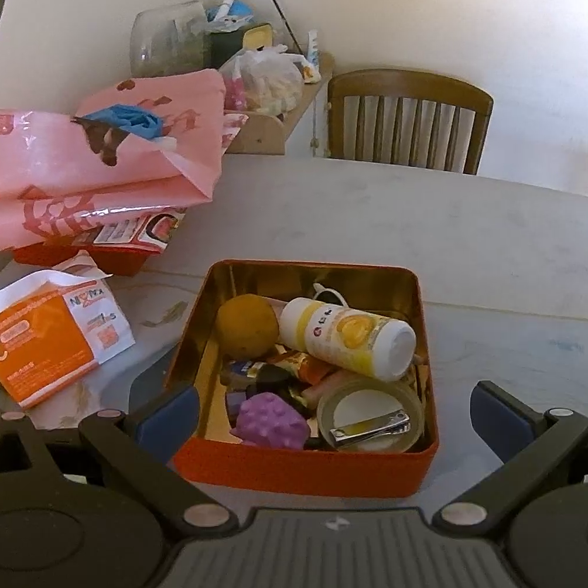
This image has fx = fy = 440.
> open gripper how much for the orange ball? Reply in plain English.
Approximately 0.051m.
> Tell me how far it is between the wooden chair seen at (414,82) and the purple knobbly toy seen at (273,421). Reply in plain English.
Around 1.065m.
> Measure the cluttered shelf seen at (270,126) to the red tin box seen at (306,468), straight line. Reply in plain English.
Around 0.566m.
